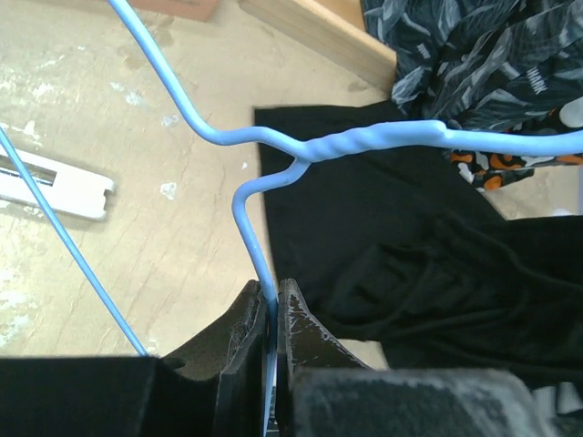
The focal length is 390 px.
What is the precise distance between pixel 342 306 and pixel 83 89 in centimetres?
32.0

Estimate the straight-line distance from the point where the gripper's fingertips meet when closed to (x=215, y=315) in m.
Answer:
0.26

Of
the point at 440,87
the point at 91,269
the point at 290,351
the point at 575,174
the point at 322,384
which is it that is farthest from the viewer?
the point at 575,174

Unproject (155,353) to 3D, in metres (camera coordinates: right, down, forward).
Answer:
(-0.126, 0.125, 0.360)

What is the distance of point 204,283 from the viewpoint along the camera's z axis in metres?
0.39

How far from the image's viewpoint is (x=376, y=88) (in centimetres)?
52.3

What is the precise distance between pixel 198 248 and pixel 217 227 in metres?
0.03

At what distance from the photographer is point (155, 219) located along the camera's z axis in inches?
14.60

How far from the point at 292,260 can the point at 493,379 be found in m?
0.39

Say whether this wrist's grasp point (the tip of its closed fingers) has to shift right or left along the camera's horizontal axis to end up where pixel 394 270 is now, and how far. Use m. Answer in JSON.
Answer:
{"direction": "right", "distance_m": 0.119}

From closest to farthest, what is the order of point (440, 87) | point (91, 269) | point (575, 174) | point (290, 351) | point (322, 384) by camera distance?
point (322, 384), point (290, 351), point (91, 269), point (440, 87), point (575, 174)

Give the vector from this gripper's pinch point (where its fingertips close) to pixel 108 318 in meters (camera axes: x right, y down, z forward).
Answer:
(-0.155, 0.062, 0.196)

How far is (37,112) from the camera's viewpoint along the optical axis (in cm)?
33.2

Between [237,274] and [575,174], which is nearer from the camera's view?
[237,274]

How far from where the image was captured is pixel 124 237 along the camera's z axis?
1.169 feet

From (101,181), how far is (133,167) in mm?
44

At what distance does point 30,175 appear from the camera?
301 mm

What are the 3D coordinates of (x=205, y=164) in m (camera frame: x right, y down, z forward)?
(-0.087, -0.055, 0.400)

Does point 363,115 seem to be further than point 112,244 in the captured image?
Yes

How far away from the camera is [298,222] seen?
1.443 feet

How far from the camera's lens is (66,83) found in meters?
0.34

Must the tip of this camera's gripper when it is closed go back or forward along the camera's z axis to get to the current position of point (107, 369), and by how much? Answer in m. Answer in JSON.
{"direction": "back", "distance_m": 0.115}

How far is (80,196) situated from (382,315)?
1.003 ft

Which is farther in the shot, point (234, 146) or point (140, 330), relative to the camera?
point (234, 146)

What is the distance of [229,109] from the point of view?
0.42m

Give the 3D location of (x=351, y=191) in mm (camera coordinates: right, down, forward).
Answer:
(71, -32, 467)

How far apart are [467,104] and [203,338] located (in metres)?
0.39
